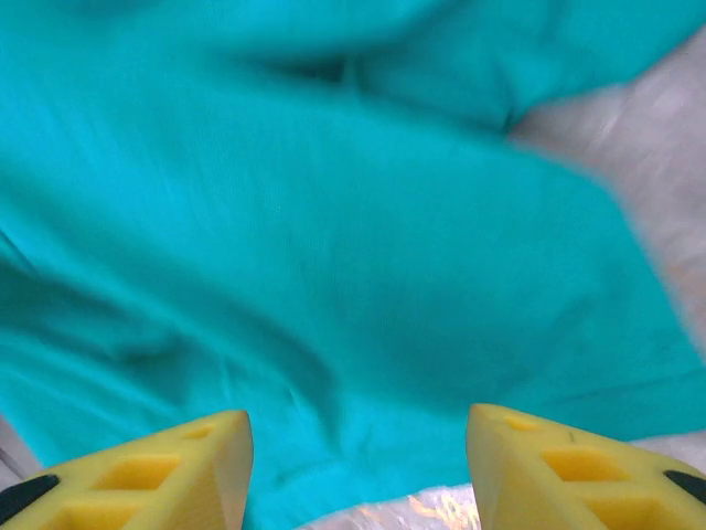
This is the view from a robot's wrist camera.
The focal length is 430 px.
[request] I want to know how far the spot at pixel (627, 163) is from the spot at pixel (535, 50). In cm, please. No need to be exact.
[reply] 5
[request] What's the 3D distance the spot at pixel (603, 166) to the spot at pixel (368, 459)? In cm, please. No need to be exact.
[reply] 14
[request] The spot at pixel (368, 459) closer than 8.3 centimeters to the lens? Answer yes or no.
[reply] no
